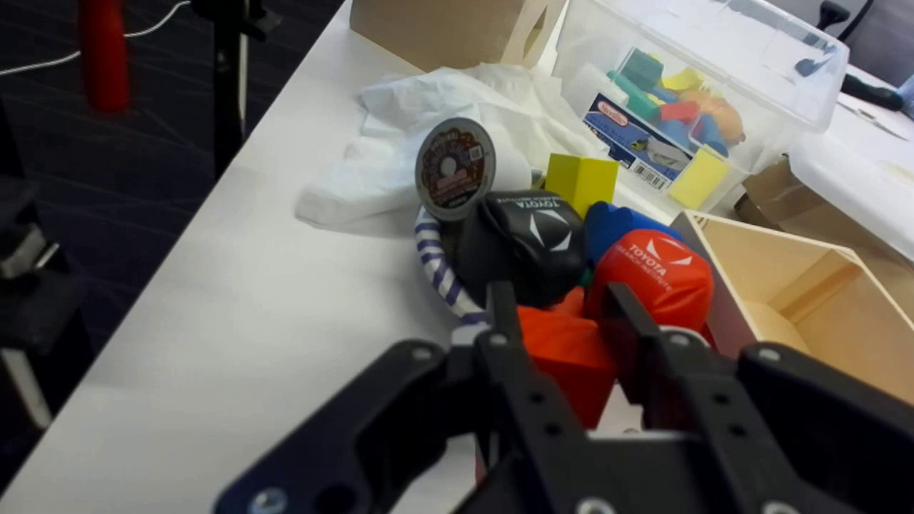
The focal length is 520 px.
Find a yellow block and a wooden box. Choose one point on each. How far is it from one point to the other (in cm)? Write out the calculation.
Yellow block: pixel (579, 177), depth ≈ 29.4 cm
Wooden box: pixel (801, 298), depth ≈ 35.7 cm
Offset in the image plane ≈ 18.0 cm
Depth offset = 35.7 - 29.4 = 6.3 cm
Total distance = √(offset in the image plane² + depth offset²) = √(18.0² + 6.3²) = 19.1 cm
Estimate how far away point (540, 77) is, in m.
0.398
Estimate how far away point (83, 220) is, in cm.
114.3
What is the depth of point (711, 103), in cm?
35.6
